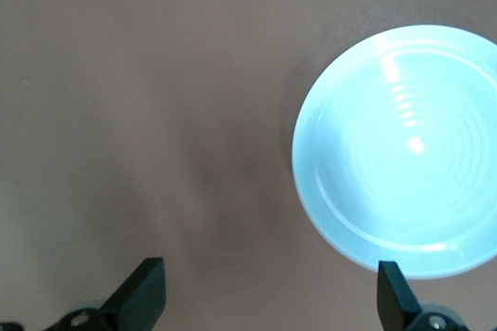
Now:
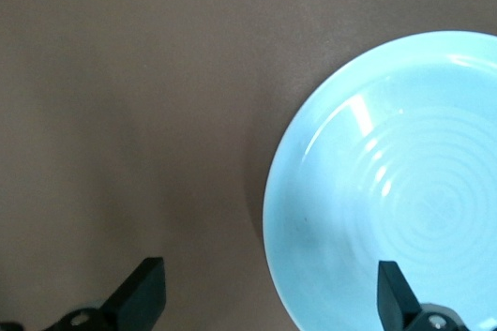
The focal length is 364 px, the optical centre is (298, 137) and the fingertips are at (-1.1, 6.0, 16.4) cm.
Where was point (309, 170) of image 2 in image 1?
[324, 127]
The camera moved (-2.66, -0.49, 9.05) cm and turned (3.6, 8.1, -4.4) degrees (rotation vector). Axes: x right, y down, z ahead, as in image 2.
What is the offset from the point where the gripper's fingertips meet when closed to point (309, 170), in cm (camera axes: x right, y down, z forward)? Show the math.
Match in image 1: (324, 127)
Lens distortion: small
Corrected for the turn = (324, 127) rotated by (-3.6, -8.1, 4.4) degrees = (272, 150)
Disparity in x = 272 - 309 = -37 px
Pixels from centre = 272 - 298 = -26 px
Depth = (focal length × move right - pixels from centre × move ahead) / disparity = (364 × (-2.66) - (-26) × 9.05) / (-37) = (-968.24 - (-235.3)) / (-37) = -732.94 / (-37) = 19.8 cm
Right of the camera = (x - centre x) × depth / focal length = (309 - 298) × 19.8 / 364 = 0.6 cm
Down from the camera = (y - centre y) × depth / focal length = (170 - 137) × 19.8 / 364 = 1.8 cm
From the fingertips = (right, down, depth) - fingertips = (0.6, 1.8, 19.8) - (-1.1, 6.0, 16.4) = (1.7, -4.2, 3.4) cm
Would closing now pinch that exact spot? no
